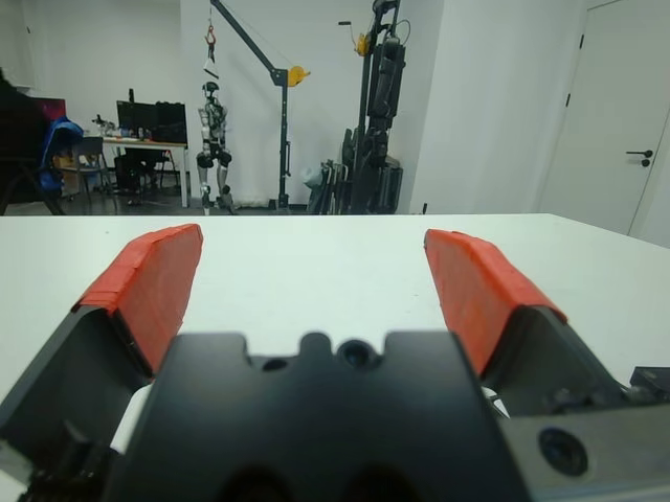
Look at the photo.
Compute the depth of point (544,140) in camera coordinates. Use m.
1.97 m
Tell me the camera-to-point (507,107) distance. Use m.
1.88 m
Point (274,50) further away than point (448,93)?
Yes
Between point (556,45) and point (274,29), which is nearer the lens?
Point (556,45)
